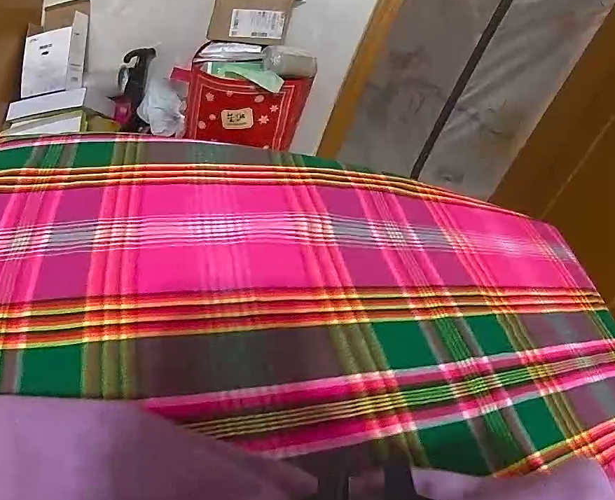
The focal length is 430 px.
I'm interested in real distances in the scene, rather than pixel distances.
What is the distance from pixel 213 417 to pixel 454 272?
0.226 metres

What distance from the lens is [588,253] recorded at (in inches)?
43.67

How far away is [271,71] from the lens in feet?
3.168

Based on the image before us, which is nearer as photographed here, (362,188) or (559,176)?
(362,188)

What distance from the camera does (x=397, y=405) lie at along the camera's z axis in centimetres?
22.1

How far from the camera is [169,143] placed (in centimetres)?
36.3

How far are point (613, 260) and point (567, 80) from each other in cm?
88.8

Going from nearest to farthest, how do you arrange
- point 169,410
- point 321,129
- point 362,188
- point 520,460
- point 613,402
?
point 169,410, point 520,460, point 613,402, point 362,188, point 321,129

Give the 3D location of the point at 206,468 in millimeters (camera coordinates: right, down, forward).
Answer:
(-40, 78, 141)

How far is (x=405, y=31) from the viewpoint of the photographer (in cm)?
136.1

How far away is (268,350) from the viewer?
22.7 cm

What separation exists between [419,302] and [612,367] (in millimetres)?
206

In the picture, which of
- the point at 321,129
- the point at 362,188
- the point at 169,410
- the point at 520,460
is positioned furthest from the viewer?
the point at 321,129

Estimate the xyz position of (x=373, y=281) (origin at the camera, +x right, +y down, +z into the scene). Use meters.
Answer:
(0.046, 0.022, 0.295)

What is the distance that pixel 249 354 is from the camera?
8.75 inches

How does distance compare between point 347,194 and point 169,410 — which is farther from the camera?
point 347,194

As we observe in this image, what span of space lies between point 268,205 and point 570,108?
1.556 metres

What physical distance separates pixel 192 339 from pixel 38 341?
0.088m

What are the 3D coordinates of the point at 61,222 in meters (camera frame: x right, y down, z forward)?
(-0.168, -0.028, 0.262)

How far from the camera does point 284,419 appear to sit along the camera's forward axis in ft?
0.650

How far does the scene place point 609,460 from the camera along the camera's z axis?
0.224m

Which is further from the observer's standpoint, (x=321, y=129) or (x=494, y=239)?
(x=321, y=129)

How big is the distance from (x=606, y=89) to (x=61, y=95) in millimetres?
1687
